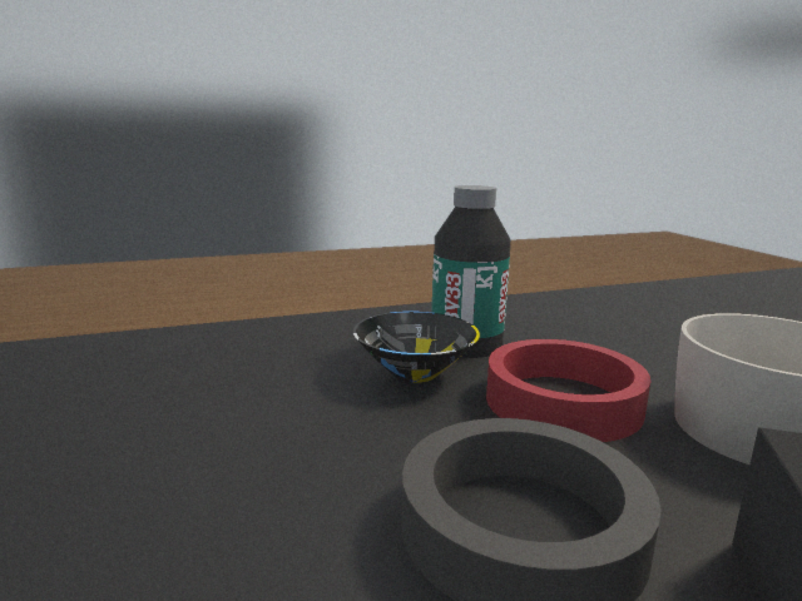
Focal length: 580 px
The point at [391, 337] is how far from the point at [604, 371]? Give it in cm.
14.4 cm

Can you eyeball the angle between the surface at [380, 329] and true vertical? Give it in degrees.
40 degrees

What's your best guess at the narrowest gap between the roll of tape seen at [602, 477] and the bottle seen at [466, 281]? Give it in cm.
13.5 cm

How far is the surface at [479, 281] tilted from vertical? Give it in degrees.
0 degrees

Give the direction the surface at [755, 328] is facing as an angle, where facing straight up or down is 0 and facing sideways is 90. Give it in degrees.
88 degrees

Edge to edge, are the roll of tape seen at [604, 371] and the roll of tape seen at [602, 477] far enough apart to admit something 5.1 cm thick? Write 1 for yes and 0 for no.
0

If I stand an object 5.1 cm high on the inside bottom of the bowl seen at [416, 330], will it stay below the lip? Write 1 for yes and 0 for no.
0

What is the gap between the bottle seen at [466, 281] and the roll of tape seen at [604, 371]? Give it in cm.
3.4 cm

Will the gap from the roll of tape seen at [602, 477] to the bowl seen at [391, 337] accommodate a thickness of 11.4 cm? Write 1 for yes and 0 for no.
0

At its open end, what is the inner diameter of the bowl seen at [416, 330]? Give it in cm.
7.9 cm

